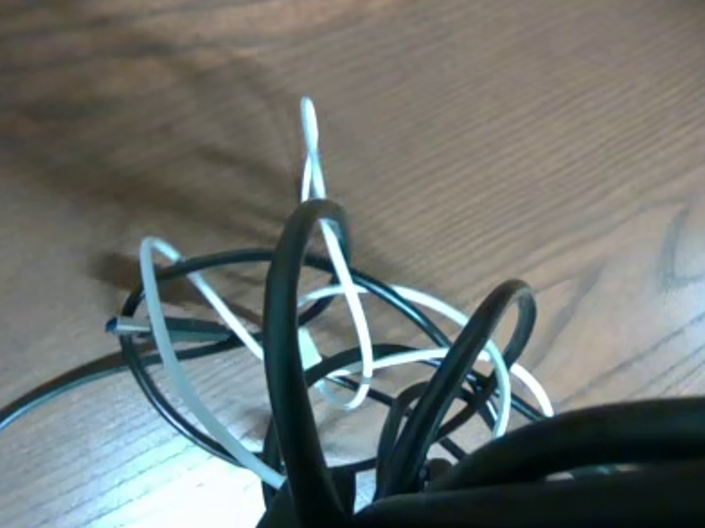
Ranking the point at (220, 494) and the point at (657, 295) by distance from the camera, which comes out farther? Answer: the point at (657, 295)
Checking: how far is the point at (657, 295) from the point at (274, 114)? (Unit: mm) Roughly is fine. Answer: 256 millimetres
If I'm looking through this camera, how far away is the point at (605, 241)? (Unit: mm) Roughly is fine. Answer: 344 millimetres
